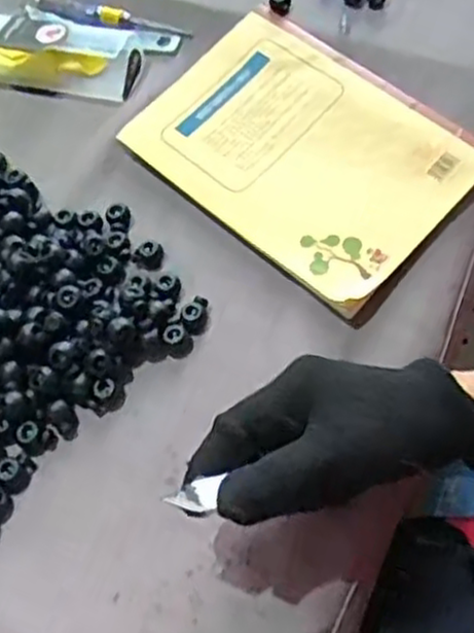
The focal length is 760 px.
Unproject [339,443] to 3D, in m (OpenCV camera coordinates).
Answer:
(0.045, 0.054, 0.332)

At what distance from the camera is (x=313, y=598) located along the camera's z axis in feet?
1.216

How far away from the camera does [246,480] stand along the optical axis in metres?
0.327

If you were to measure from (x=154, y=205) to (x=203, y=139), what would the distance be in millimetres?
54

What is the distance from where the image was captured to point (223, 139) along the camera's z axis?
0.490 m

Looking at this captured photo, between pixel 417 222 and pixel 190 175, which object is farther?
pixel 190 175

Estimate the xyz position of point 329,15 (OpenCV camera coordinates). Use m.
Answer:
(0.065, -0.213, 0.515)

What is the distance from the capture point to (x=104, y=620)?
384 millimetres

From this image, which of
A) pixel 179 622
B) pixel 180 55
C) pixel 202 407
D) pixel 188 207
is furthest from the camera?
pixel 180 55

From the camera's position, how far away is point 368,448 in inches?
13.11

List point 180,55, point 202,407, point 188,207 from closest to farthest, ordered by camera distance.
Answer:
point 202,407 → point 188,207 → point 180,55

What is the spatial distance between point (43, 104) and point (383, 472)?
1.217 feet

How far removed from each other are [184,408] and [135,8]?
0.319 metres

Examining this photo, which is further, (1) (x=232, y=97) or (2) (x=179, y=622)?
(1) (x=232, y=97)

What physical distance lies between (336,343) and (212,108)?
0.617 ft

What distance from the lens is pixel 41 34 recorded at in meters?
0.531

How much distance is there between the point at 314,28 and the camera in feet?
1.699

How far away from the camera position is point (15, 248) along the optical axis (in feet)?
1.497

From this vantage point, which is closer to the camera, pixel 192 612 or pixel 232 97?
pixel 192 612

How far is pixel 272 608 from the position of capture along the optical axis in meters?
0.371

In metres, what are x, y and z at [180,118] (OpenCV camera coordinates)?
(-0.038, -0.134, 0.506)

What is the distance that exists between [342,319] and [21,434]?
0.611ft

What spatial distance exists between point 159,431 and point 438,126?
0.832 ft
